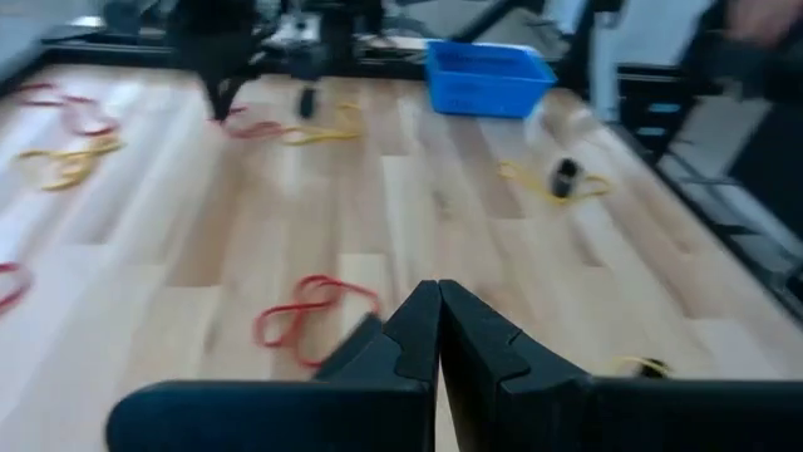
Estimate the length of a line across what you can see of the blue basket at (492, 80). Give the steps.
Physical span ~ 15.3 cm
Edge pixels: (428, 76), (551, 86)
Apparent span = sqrt((551 - 428)**2 + (86 - 76)**2) = 123 px
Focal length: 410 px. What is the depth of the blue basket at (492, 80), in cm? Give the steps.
Distance from the camera = focal length * physical span / apparent span = 410 * 15.3 / 123 = 51.0 cm
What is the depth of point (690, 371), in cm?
28.2
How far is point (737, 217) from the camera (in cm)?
184.5
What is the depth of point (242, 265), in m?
0.309
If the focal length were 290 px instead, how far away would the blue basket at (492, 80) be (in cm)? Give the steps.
Distance from the camera = focal length * physical span / apparent span = 290 * 15.3 / 123 = 36.1 cm
